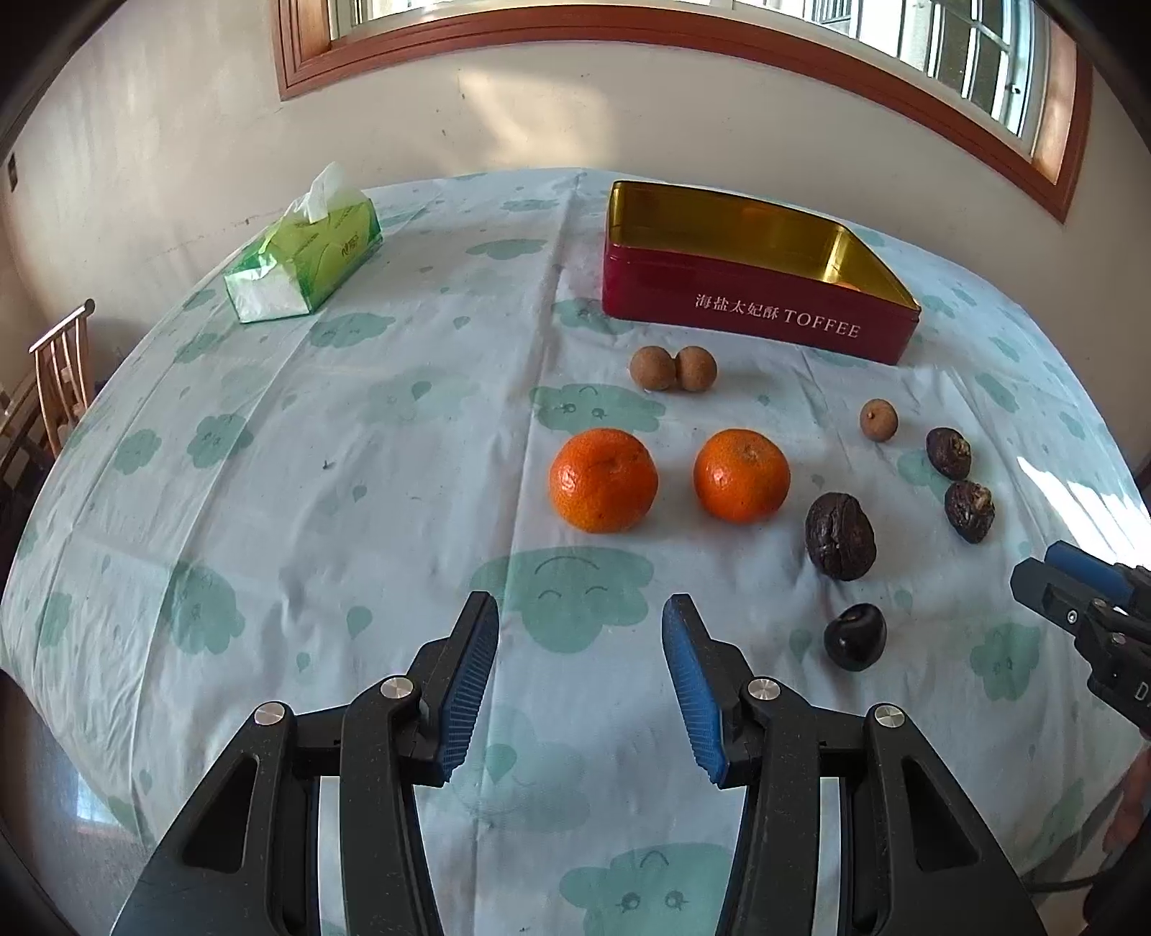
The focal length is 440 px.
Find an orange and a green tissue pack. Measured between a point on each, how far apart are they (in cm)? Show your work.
Orange: at (605, 482), depth ≈ 15.8 cm
Green tissue pack: at (285, 274), depth ≈ 25.6 cm
Gap across the image ≈ 28.5 cm
Depth gap = 25.6 − 15.8 = 9.8 cm
Total distance = √(gap across the image² + depth gap²) = √(28.5² + 9.8²) = 30.1 cm
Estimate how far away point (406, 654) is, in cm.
14.8
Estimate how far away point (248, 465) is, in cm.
19.8
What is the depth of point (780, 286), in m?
0.235
